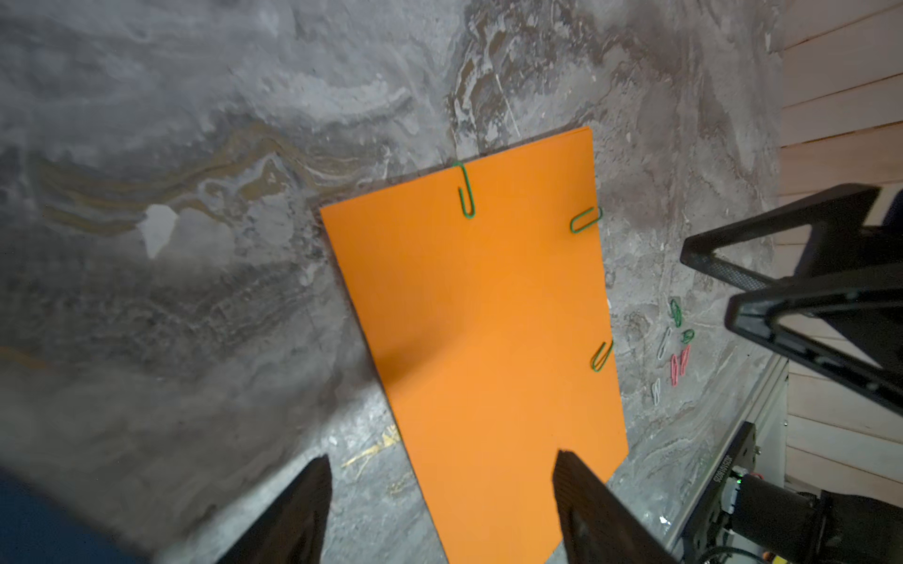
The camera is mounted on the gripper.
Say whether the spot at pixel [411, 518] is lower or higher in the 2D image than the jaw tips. In the 2D image, the spot at pixel [411, 518] appears lower than the jaw tips.
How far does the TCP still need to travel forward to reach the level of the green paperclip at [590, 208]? 11.8 centimetres more.
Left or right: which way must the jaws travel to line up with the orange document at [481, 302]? It's right for the orange document at [481, 302].
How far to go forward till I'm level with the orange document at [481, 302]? About 6.1 centimetres.
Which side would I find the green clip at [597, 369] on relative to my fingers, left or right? Right.
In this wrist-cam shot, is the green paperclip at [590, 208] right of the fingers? Yes
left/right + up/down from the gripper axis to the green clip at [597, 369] In gripper coordinates, pointing the fingers straight at the green clip at [597, 369] calls for a shift of 9.6 centimetres to the right and 4.4 centimetres down.
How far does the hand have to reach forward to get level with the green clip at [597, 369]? 9.3 centimetres from the fingertips.
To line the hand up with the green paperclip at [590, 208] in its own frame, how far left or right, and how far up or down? You'd move 8.4 centimetres to the right and 4.5 centimetres up.
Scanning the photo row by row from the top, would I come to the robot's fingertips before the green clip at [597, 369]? No.
